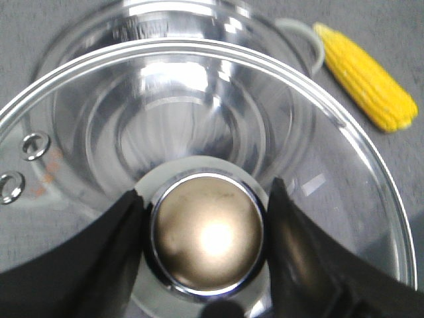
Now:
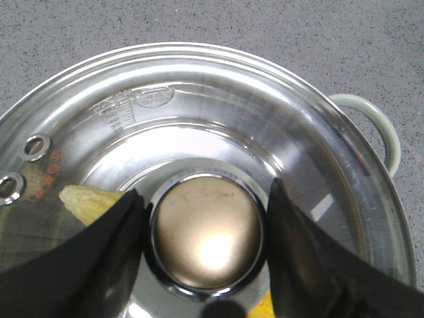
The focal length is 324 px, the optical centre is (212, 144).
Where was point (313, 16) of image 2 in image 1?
out of view
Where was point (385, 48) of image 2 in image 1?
[339, 13]
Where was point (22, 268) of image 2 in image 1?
on the gripper
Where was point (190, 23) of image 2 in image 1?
out of view
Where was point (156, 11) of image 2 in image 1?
out of view
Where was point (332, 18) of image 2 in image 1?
out of view
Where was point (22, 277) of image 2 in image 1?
on the gripper
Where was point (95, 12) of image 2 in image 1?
out of view
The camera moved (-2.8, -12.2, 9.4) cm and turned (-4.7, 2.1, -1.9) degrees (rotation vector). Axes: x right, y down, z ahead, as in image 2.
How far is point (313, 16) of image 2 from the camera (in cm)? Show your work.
Match in image 1: out of view, so can't triangulate
Estimated depth ≈ 41.1 cm
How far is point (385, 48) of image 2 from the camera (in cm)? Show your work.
Match in image 1: (339, 13)
Lens distortion: small
With the camera's turn undone = (339, 13) rotated by (4.7, -2.1, 1.9) degrees = (335, -13)
Parallax in y = -13 − 48 = -61 px
Pixels from centre = -13 − 144 = -157 px
Depth = (focal length × move down − pixels from centre × move ahead) ÷ parallax = (324 × (-12.2) − (-157) × 9.4) ÷ (-61) = (-3952.8 − (-1475.8)) ÷ (-61) = -2477 ÷ (-61) = 40.6 cm
